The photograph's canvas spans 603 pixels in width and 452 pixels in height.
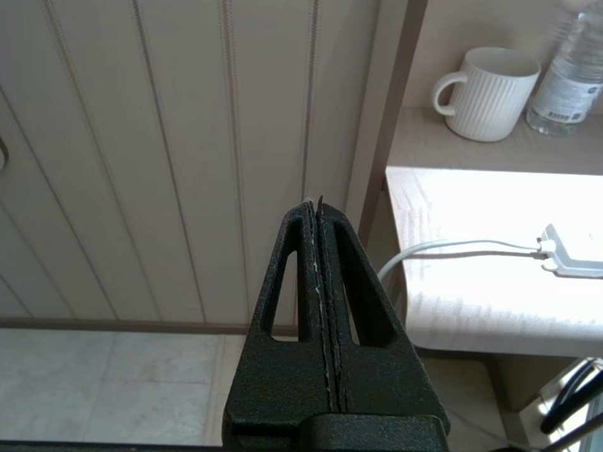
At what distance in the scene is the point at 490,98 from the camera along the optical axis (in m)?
0.569

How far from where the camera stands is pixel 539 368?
1.079m

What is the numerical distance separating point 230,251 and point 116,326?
0.516 metres

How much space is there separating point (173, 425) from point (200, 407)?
7.8 centimetres

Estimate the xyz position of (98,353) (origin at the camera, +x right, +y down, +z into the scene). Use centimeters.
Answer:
(-59.6, 37.7, 119.6)

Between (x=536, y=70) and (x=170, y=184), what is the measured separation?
65.6cm

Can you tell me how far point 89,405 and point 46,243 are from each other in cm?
46.0

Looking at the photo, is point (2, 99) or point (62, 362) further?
point (62, 362)

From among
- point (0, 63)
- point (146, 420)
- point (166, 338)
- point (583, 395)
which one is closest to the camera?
point (0, 63)

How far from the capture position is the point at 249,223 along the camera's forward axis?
935 mm

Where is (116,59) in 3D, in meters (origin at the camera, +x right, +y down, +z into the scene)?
(-0.296, -0.267, 0.660)

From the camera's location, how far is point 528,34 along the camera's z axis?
1.994ft

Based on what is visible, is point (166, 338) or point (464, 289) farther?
point (166, 338)

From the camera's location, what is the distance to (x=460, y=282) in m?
0.437

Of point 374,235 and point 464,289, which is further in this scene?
point 374,235

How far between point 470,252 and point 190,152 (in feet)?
1.780

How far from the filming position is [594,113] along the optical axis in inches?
27.29

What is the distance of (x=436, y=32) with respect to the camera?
1.994 ft

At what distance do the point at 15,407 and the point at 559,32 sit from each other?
144.7 cm

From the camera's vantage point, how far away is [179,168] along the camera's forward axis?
822 mm

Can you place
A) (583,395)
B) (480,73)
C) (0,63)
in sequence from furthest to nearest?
(583,395), (0,63), (480,73)

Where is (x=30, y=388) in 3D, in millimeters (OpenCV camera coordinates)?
(-754, 455, 1121)

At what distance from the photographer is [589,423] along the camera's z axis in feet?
2.794
